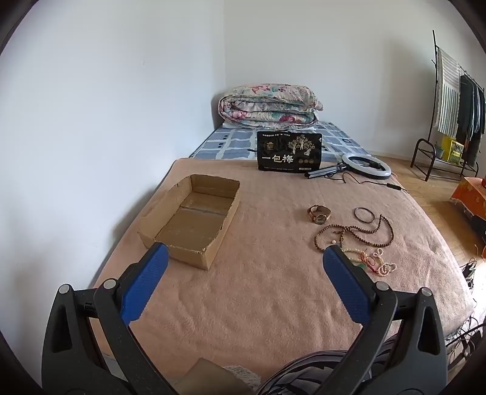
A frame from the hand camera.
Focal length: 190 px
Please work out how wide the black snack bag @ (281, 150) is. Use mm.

About 146 mm.

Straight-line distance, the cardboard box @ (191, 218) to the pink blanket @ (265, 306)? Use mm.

About 286 mm.

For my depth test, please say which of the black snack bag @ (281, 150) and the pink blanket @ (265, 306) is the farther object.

The black snack bag.

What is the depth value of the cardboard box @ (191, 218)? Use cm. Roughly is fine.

About 47 cm.

